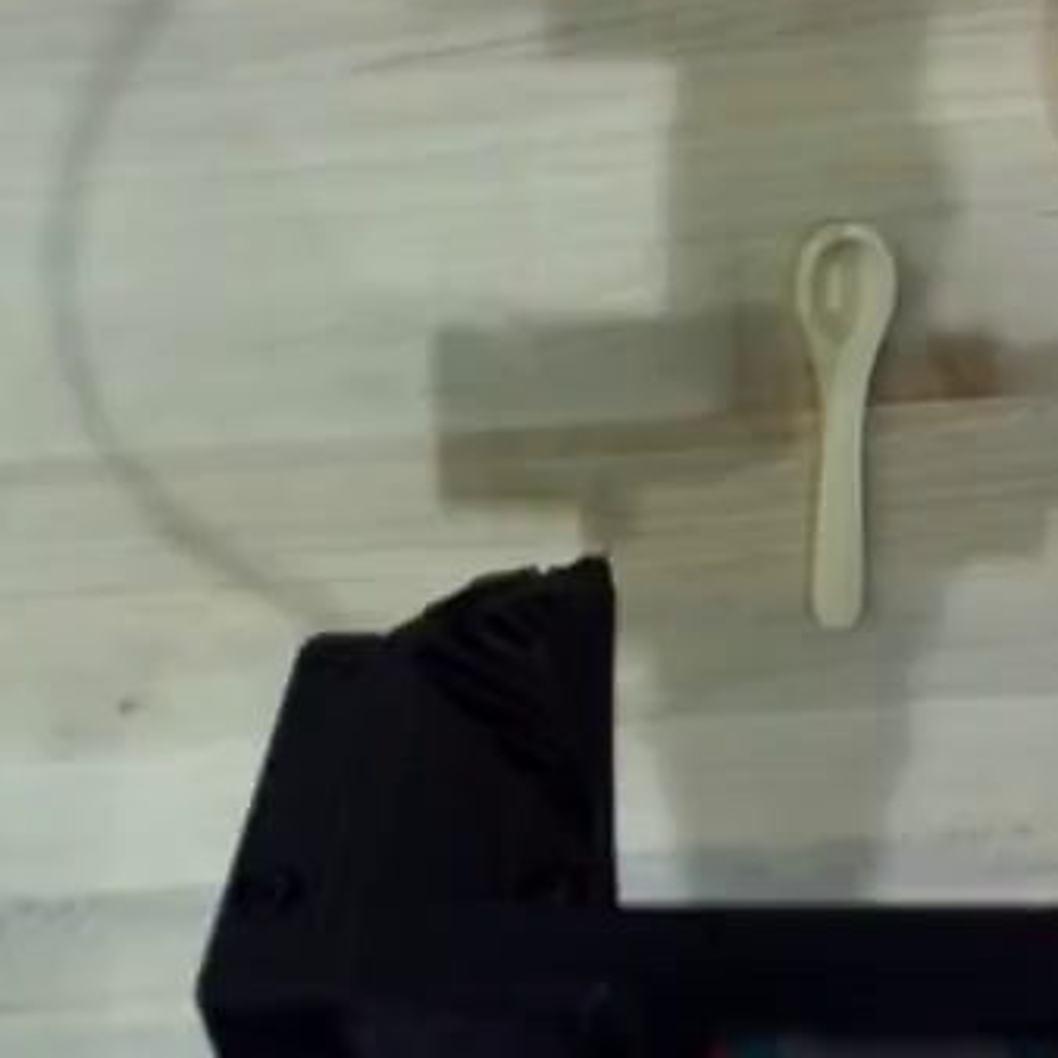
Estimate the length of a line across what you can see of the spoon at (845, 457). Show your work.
Actual size ≈ 11.1 cm
Edges: (845, 223), (845, 627)
Size in pixels = 627 - 223 = 404 px
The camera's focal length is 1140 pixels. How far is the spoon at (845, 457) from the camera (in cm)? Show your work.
Depth = focal length · actual size / size in pixels = 1140 · 11.1 / 404 = 31.3 cm
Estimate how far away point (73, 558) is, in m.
0.31
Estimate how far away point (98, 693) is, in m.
0.32
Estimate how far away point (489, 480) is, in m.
0.31
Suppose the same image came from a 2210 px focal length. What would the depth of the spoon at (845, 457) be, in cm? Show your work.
Depth = focal length · actual size / size in pixels = 2210 · 11.1 / 404 = 60.7 cm
